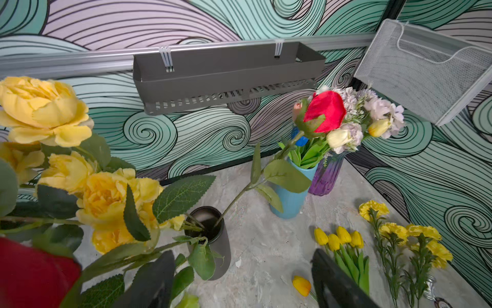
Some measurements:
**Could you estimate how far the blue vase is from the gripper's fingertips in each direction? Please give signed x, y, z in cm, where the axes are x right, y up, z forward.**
(14.0, -6.3, 38.8)

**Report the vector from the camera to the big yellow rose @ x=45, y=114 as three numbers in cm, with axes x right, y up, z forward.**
(-15.4, 3.1, 13.4)

